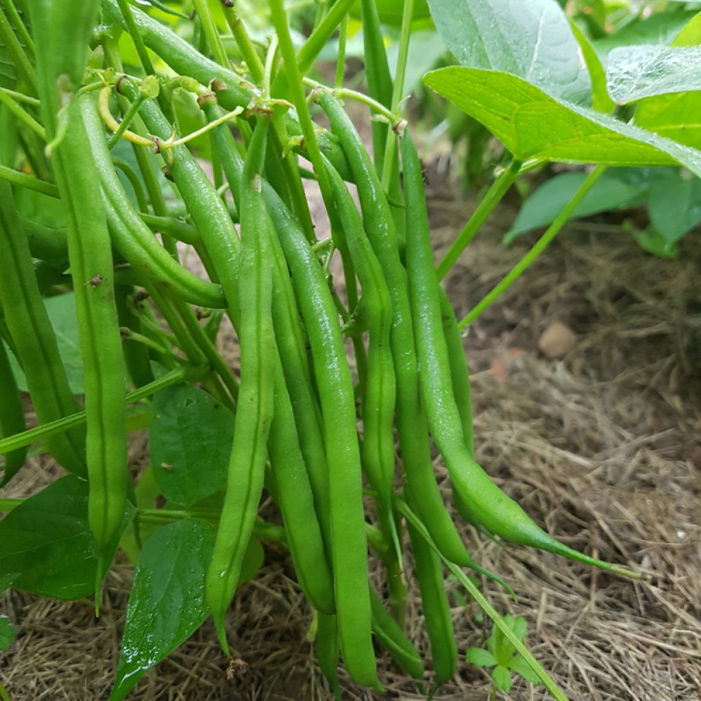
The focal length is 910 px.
depth of the curved bean pod @ x=247, y=396
=> 9.0 inches.
Depth of the surface at x=643, y=513 minus depth of the heart-shaped leaf @ x=189, y=443?
=> 3.1 inches.
Find the difference in distance from the camera, the surface at x=699, y=363 versus the surface at x=77, y=165.
=> 7.5 inches.
